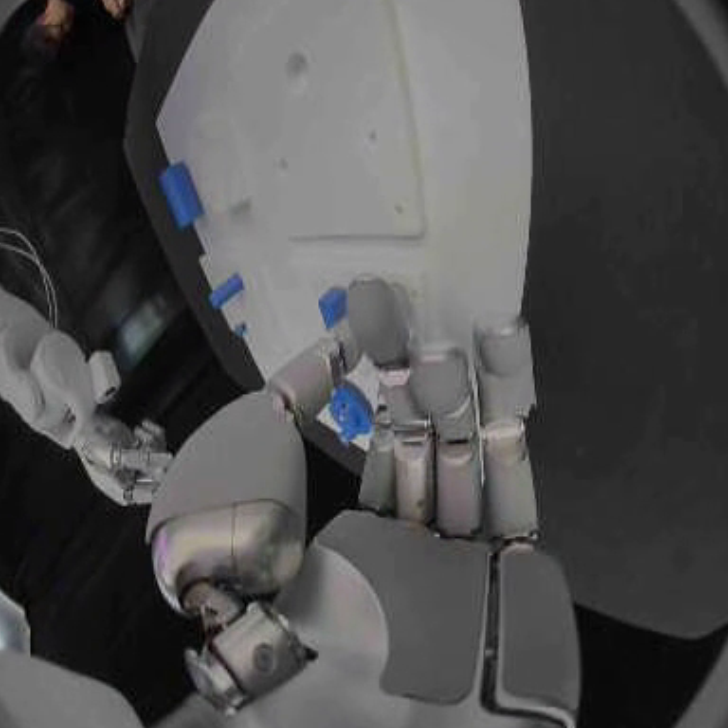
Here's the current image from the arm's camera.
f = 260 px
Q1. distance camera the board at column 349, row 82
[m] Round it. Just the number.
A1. 0.09

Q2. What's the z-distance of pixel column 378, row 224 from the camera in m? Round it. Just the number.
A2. 0.12

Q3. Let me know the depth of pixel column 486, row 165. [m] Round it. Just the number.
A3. 0.08

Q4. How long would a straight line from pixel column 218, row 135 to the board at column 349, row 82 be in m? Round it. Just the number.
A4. 0.13

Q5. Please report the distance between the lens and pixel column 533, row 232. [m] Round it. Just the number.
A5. 0.09

